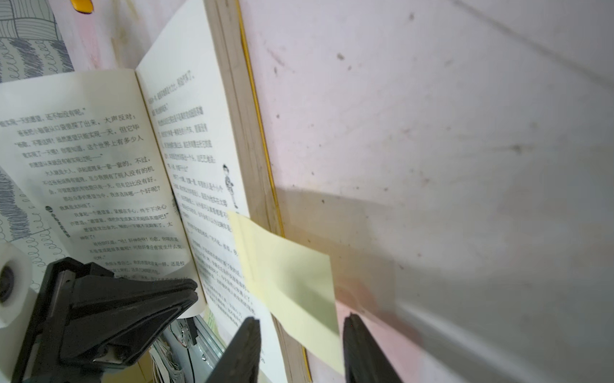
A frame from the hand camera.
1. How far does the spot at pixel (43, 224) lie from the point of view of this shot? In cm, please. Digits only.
51.5
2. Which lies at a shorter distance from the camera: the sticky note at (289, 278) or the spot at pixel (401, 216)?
spot at pixel (401, 216)
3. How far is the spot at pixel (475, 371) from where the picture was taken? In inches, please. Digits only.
3.1
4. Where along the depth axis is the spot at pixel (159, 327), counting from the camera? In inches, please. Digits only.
7.5
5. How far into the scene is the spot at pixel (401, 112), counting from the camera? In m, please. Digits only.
0.070
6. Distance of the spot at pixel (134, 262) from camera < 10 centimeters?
no
